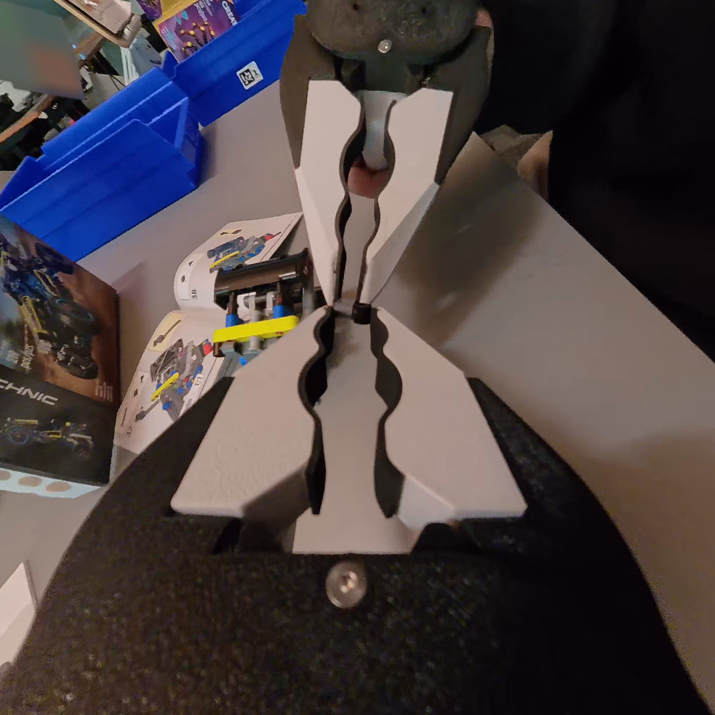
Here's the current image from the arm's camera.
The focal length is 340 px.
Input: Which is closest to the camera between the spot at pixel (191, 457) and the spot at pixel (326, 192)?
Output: The spot at pixel (191, 457).
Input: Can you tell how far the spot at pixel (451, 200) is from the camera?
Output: 27.5 cm.
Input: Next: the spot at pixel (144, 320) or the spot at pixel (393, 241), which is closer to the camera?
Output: The spot at pixel (393, 241).
